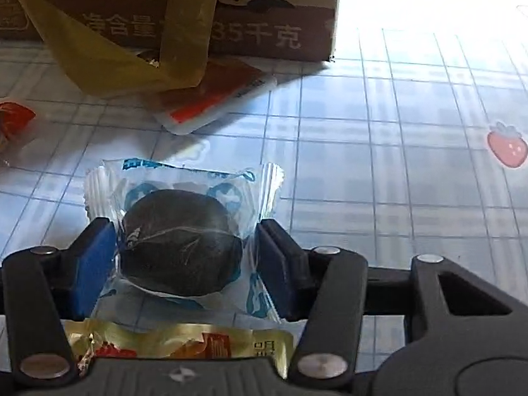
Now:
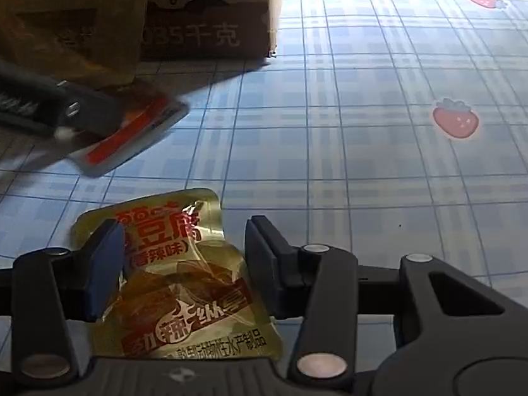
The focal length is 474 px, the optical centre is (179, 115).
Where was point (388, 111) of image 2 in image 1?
[446, 132]
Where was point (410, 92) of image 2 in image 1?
[466, 112]
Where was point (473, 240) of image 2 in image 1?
[521, 275]
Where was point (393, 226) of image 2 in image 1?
[452, 257]
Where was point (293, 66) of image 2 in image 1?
[351, 72]
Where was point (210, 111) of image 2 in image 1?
[271, 118]
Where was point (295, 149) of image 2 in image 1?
[359, 168]
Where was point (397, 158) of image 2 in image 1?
[456, 185]
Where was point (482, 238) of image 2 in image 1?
out of view
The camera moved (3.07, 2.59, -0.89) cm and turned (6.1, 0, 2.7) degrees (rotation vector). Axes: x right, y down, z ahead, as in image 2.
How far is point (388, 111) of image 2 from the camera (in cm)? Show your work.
Match in image 1: (446, 132)
Lens distortion: too large to triangulate
Depth ≈ 21.4 cm
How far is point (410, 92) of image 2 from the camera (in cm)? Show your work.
Match in image 1: (466, 112)
Lens distortion: too large to triangulate
Depth ≈ 22.2 cm
